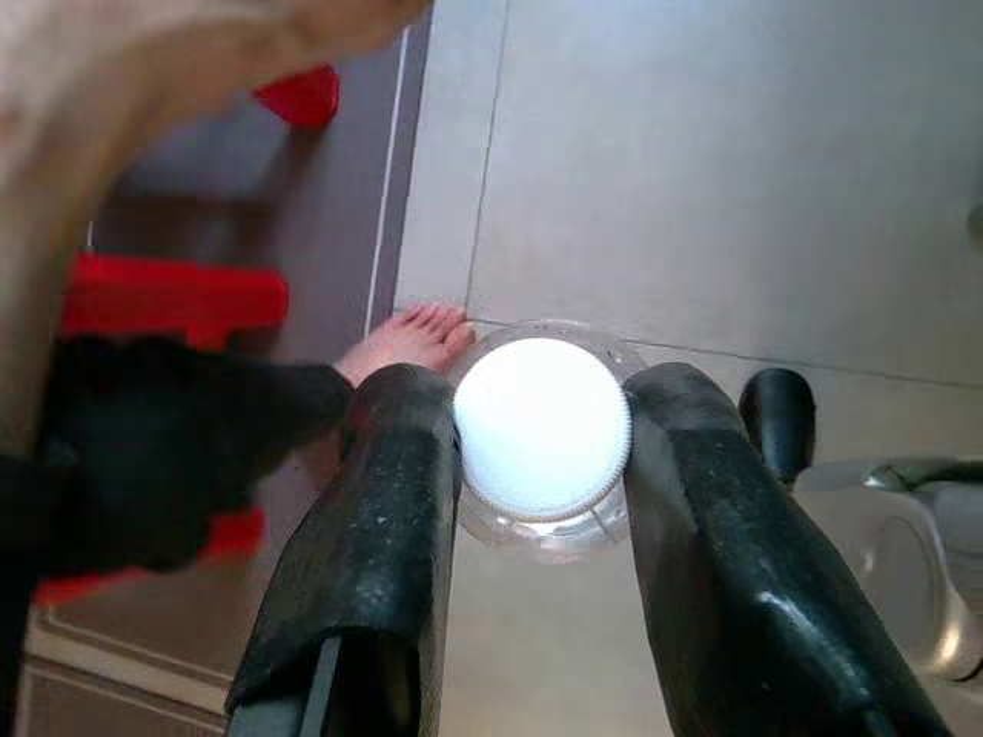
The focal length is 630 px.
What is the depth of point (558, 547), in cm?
13.4
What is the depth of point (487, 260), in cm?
69.5
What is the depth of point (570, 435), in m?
0.093
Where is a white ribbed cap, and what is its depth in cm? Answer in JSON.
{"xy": [541, 410], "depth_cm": 9.4}
